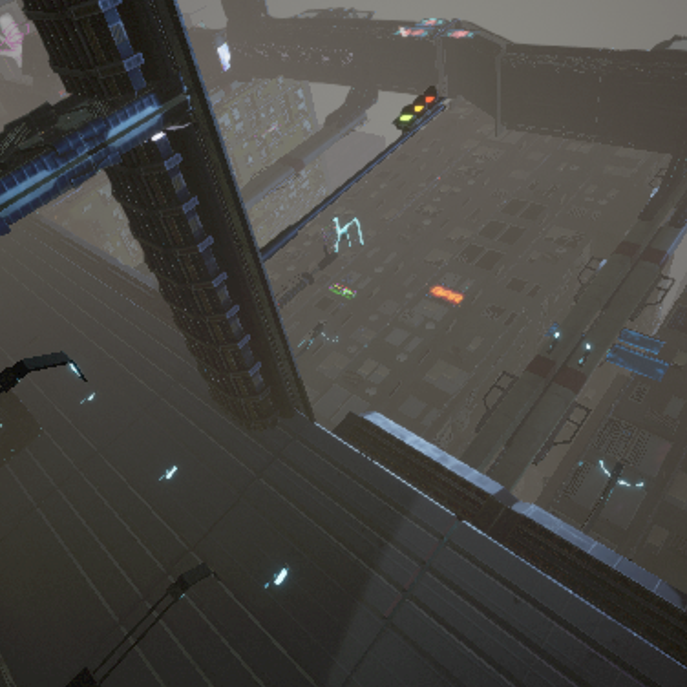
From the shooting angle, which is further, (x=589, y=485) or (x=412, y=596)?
(x=589, y=485)

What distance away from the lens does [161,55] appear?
12125mm

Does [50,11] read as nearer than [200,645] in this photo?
Yes

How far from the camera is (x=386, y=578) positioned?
59.9 feet

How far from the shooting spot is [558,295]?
138 feet

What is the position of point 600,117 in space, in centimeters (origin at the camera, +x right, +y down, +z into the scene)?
(1476, -1345, 3541)

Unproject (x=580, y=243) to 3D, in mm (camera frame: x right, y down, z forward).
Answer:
(15936, -7258, 42889)

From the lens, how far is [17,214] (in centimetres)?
1130

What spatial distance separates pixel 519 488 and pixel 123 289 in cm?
3736

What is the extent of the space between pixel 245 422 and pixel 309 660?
7626 millimetres

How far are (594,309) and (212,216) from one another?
20.9 metres

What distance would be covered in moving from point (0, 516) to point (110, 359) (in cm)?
761

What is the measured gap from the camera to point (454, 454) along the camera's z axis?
36622mm

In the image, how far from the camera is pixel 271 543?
19436mm

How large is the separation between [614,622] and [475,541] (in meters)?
3.52

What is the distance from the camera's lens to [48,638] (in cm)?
1831

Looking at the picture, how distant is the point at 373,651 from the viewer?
17.2m

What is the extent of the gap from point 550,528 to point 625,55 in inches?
1057

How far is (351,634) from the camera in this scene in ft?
57.4

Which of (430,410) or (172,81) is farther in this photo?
(430,410)

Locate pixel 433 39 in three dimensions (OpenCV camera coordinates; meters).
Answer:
(6.14, -21.02, 38.98)

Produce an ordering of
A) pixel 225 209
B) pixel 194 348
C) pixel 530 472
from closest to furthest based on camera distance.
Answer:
1. pixel 225 209
2. pixel 194 348
3. pixel 530 472

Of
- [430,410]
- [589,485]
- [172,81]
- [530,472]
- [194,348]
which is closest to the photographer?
[172,81]
